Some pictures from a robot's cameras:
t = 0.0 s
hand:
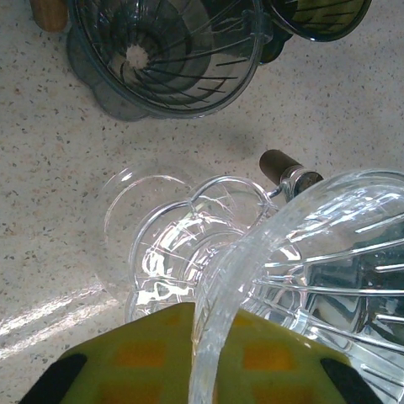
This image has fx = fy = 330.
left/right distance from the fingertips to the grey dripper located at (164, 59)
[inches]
left 1.1 inches
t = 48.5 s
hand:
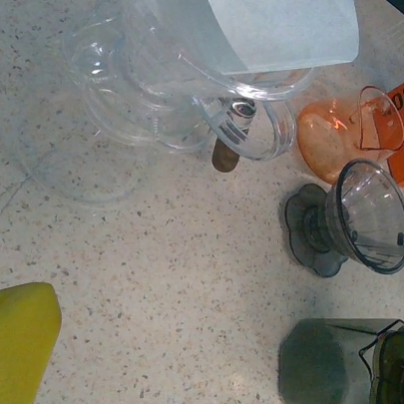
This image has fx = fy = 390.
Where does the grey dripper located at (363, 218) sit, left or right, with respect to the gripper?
right
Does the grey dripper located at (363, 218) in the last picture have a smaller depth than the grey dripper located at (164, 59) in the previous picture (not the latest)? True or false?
false
